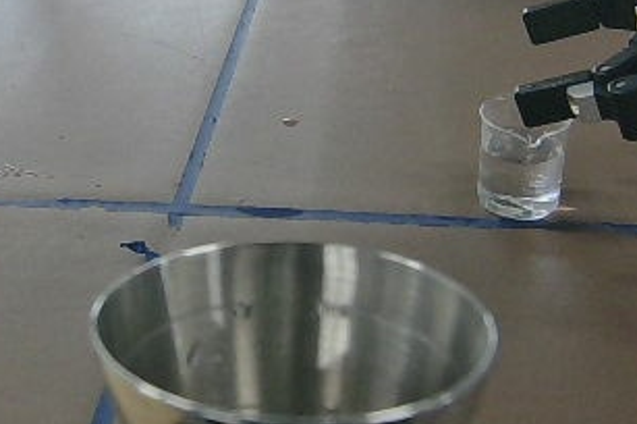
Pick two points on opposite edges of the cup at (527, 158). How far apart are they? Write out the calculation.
True size ≈ 4.6 cm
Endpoints: (480, 157), (565, 159)
Size in pixels = √((565 - 480)² + (159 - 157)²) = 85 px
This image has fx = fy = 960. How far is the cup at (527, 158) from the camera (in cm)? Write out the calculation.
Distance from the camera = focal length · true size / size in pixels = 960 · 4.6 / 85 = 52.0 cm
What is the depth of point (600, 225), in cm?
54.5
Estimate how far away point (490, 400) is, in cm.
43.6
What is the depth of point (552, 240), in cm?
53.5
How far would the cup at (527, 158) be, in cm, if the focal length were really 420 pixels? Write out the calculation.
Distance from the camera = focal length · true size / size in pixels = 420 · 4.6 / 85 = 22.7 cm
